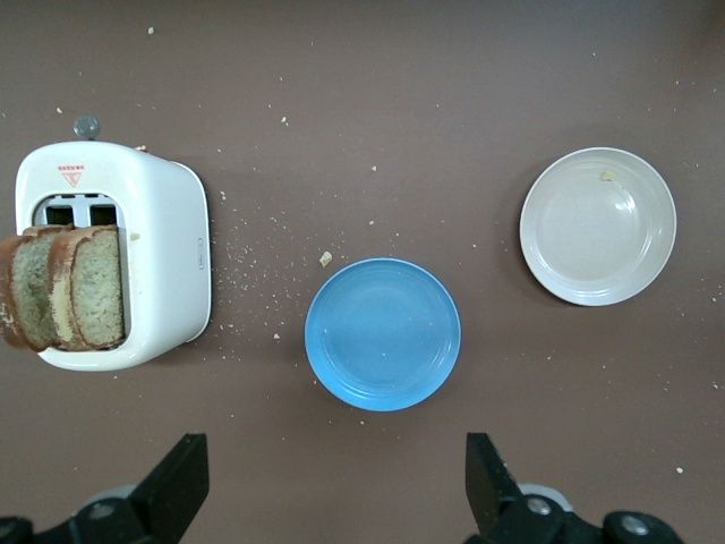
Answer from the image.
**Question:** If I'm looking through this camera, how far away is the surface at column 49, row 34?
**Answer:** 551 millimetres

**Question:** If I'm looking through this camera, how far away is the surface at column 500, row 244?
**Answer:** 573 millimetres

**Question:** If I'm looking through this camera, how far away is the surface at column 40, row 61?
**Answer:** 554 millimetres

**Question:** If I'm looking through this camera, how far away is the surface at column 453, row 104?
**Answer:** 558 millimetres

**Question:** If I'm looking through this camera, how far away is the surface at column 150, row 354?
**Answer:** 436 millimetres

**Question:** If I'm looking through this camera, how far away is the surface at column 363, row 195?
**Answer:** 569 millimetres

